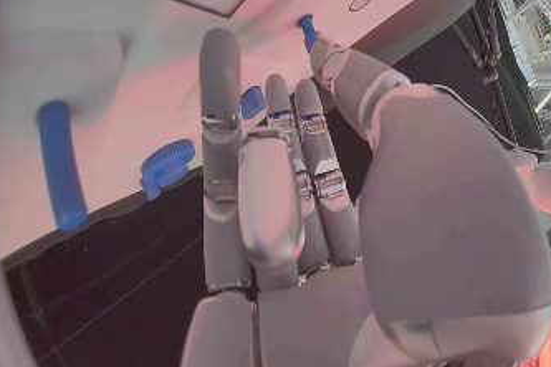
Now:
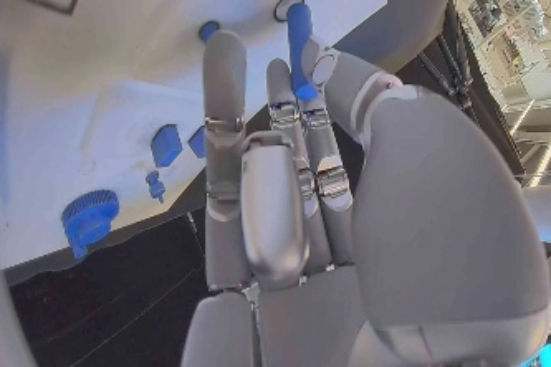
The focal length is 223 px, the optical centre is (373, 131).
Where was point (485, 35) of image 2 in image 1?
[518, 6]
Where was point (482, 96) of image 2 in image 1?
[510, 69]
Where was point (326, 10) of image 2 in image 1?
[384, 0]
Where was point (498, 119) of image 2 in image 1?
[524, 95]
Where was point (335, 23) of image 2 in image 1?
[388, 8]
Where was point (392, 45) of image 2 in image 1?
[429, 19]
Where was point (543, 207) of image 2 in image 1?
out of view
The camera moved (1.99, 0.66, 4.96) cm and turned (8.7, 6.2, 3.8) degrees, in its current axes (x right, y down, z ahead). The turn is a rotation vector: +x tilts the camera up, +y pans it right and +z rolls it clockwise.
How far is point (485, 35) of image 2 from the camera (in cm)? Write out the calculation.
In image 1: (518, 6)
Lens distortion: too large to triangulate
Depth by eye ≈ 307.2 cm
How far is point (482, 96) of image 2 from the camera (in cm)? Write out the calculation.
In image 1: (510, 69)
Lens distortion: too large to triangulate
Depth by eye ≈ 142.6 cm
